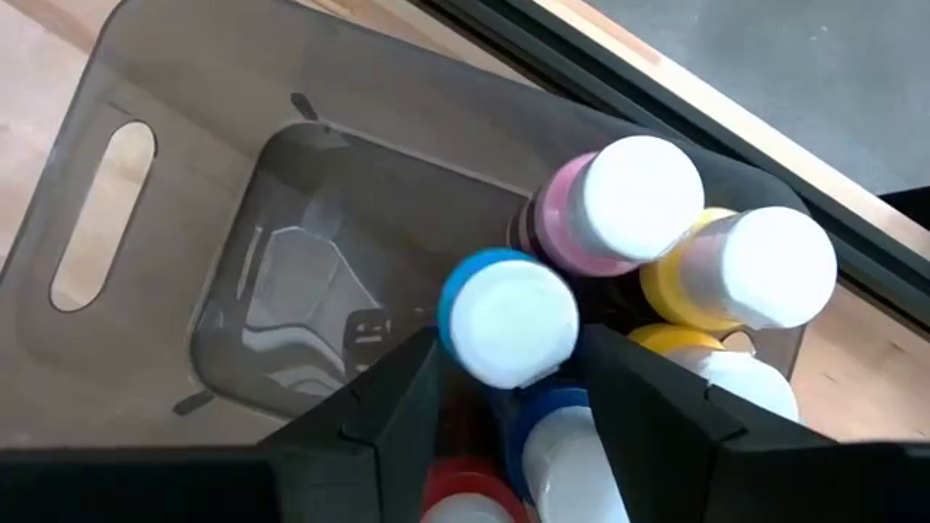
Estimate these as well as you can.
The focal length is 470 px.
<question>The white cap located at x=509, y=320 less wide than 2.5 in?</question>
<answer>Yes</answer>
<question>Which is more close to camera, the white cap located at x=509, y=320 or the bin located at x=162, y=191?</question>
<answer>The white cap</answer>
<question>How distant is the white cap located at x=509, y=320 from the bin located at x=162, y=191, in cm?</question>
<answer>About 17.7 cm</answer>
